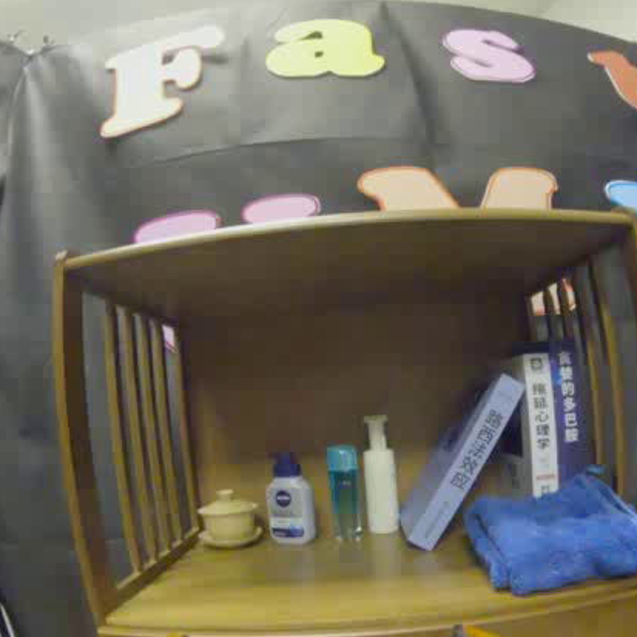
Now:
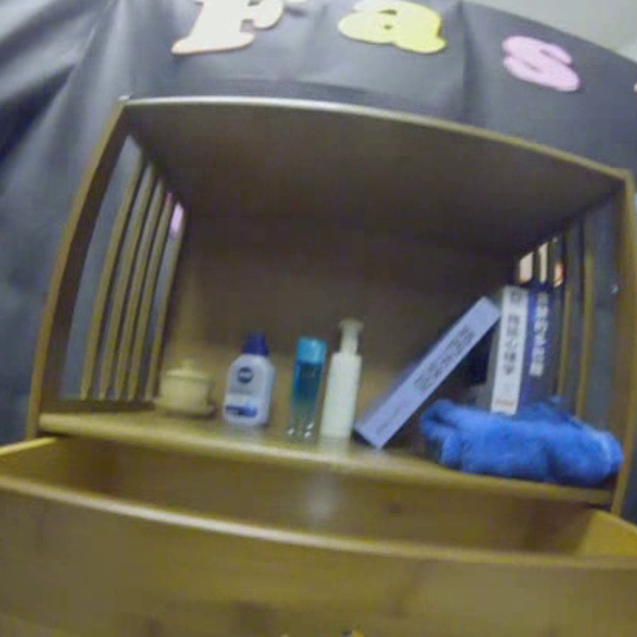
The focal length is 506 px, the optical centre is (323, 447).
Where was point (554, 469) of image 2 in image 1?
[602, 571]
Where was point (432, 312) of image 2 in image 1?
[454, 372]
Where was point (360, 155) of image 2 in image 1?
[336, 256]
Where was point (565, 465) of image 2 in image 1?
[611, 566]
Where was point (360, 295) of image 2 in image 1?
[376, 374]
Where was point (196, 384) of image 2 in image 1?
[239, 518]
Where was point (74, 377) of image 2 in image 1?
[122, 516]
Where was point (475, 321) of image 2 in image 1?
[501, 403]
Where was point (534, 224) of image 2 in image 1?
[538, 268]
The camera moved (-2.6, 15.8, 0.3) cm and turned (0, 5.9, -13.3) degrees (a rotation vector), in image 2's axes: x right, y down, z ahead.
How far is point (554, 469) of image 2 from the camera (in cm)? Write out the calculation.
Same point in image 1: (602, 571)
Lens distortion: too large to triangulate
Estimated depth ≈ 41.2 cm
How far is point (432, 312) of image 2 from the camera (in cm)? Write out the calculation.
Same point in image 1: (454, 372)
Lens distortion: too large to triangulate
Estimated depth ≈ 74.8 cm
